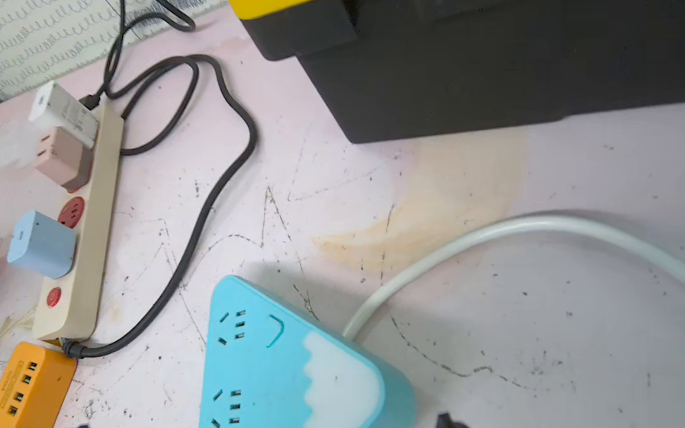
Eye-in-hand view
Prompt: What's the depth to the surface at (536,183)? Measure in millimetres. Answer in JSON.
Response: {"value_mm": 262}

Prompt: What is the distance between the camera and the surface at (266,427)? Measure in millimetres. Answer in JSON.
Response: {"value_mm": 204}

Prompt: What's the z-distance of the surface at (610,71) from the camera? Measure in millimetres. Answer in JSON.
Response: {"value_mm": 232}

